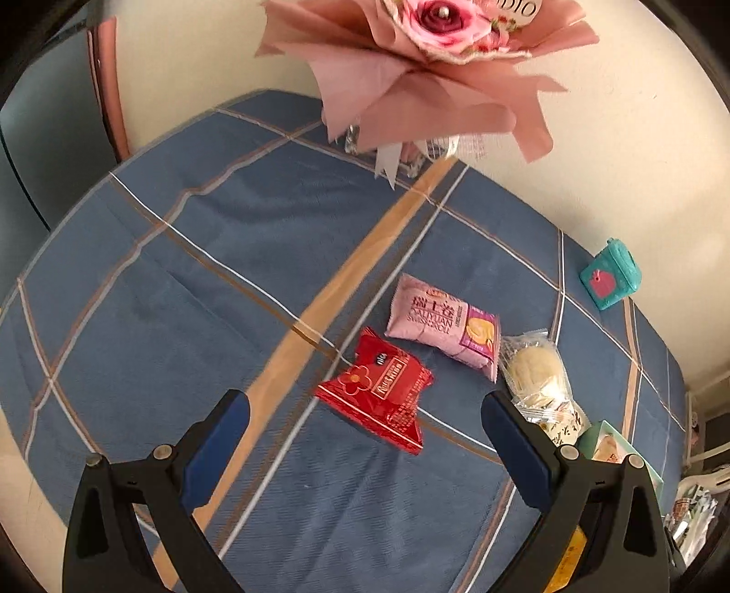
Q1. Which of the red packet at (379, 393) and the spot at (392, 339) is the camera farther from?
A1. spot at (392, 339)

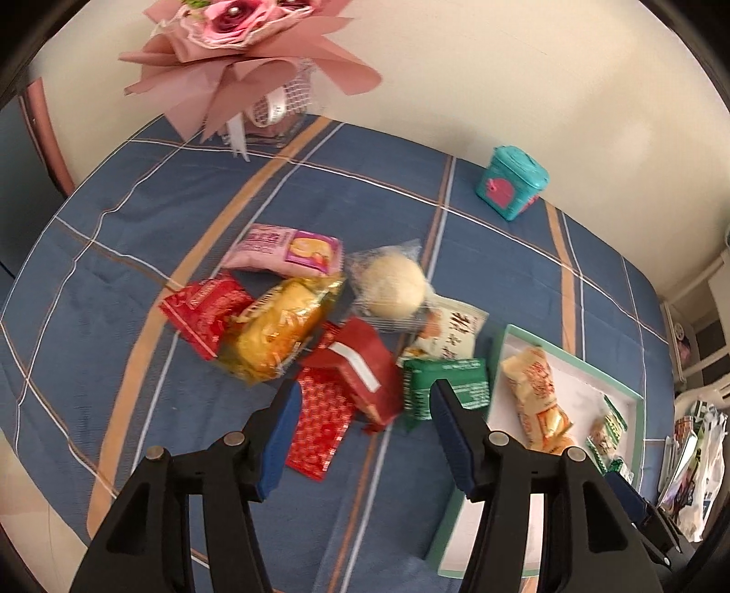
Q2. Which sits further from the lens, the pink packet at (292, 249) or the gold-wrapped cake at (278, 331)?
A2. pink packet

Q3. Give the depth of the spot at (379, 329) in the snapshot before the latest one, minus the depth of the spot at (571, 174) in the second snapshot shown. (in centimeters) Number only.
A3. -11.5

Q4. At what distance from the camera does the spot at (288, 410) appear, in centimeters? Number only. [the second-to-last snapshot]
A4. 18.5

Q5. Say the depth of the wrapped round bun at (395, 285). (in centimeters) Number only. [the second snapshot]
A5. 22.0

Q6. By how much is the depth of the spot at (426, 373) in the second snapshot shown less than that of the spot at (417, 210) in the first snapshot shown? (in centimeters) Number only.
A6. 11.5

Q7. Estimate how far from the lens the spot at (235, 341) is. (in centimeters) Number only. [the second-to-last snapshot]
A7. 19.7

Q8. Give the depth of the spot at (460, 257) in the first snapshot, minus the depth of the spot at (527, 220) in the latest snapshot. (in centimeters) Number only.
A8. -7.7

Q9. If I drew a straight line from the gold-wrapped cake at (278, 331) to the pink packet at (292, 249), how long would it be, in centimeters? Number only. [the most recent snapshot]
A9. 7.6

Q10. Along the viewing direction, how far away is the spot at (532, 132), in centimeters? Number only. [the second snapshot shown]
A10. 31.8

